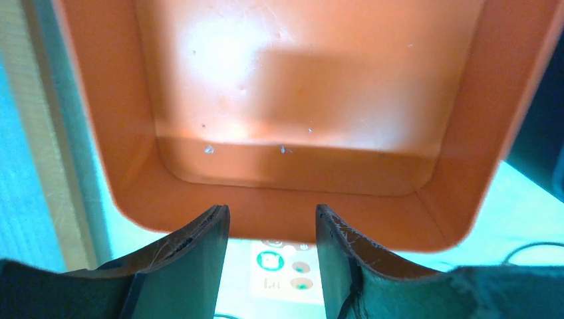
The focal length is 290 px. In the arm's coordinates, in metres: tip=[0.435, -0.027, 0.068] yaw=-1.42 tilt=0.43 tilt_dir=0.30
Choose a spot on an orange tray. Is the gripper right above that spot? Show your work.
Orange tray: at (277, 106)
Spot straight below the gripper: (279, 170)
Offset right in the picture ≈ -0.002 m
Offset up in the picture ≈ 0.043 m
Picture right, in the arm's axes = (cos(yaw), sin(yaw)) = (cos(-1.42), sin(-1.42)) = (0.150, -0.989)
Picture up, in the arm's axes = (-sin(yaw), cos(yaw)) = (0.989, 0.150)
Move = offset right × picture right + offset up × picture up = -0.002 × (0.150, -0.989) + 0.043 × (0.989, 0.150) = (0.042, 0.008) m
New position = tip + move = (0.435, -0.027) + (0.042, 0.008) = (0.477, -0.019) m
Length of the move = √(0.042² + 0.008²) = 0.043 m
Lined up (within 0.02 m)? 0.043 ≥ 0.02, so no
